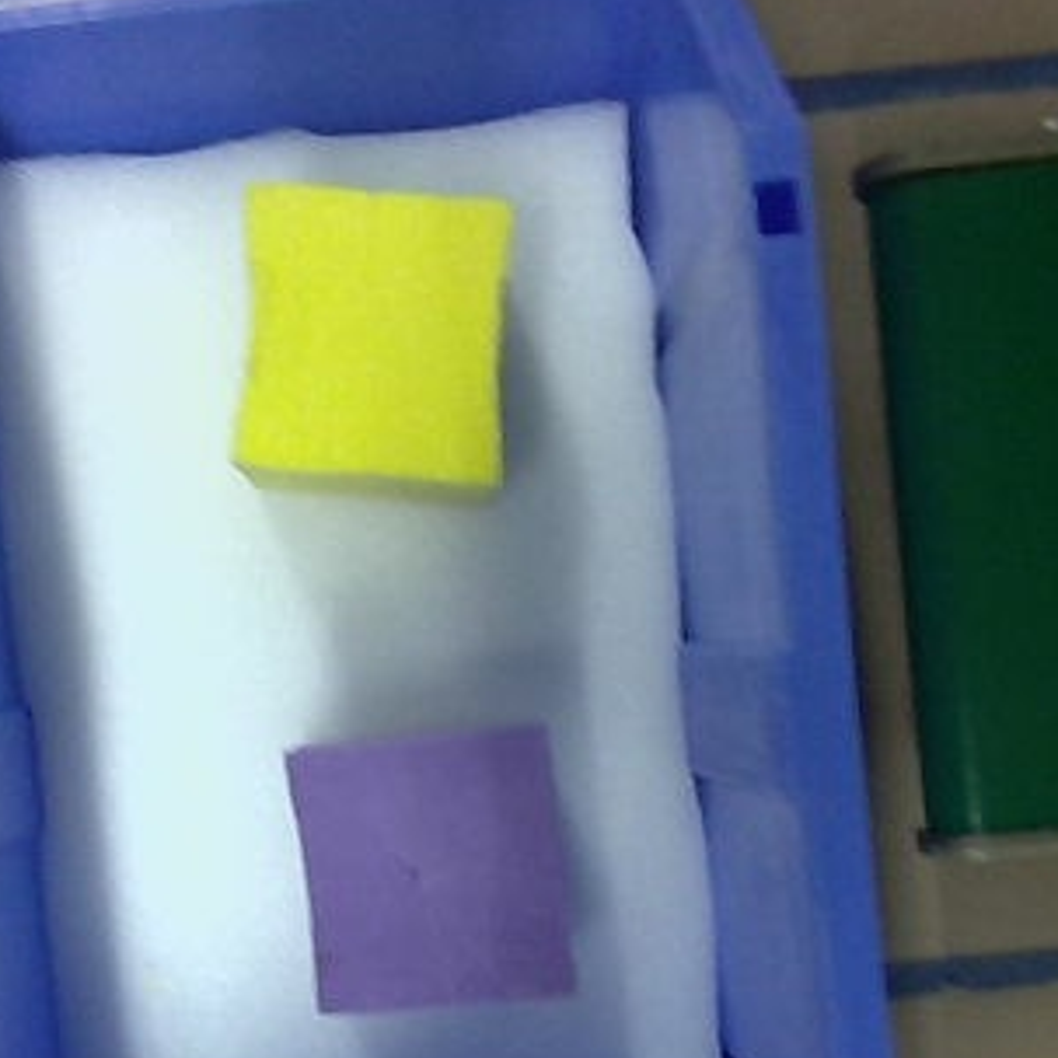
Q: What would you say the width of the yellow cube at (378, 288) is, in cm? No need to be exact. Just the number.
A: 5
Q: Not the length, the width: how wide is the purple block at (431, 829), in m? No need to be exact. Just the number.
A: 0.06
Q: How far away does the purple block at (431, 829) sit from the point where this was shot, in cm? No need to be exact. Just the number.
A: 36
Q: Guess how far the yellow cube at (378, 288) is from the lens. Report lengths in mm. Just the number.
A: 349
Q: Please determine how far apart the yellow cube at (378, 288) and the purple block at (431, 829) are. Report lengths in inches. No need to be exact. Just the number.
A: 5
